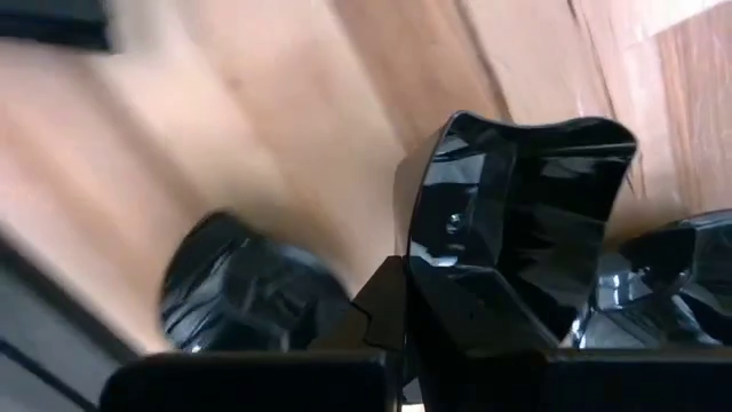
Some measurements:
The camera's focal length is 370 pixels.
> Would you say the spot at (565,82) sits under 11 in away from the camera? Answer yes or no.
yes
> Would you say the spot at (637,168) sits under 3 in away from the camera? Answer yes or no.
no
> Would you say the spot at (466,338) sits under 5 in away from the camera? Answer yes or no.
yes
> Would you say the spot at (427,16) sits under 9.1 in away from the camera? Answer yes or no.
yes
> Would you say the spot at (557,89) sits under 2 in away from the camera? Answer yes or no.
no
